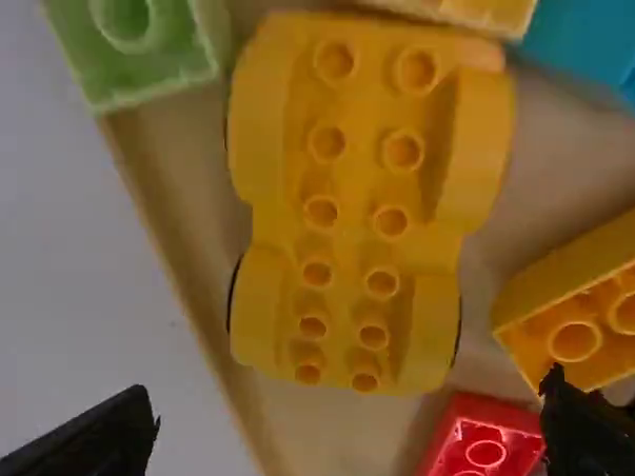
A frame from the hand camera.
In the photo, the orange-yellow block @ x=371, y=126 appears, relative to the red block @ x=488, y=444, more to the left.
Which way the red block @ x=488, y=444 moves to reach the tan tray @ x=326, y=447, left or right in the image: left.
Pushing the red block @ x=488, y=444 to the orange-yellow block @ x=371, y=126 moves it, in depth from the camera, closer
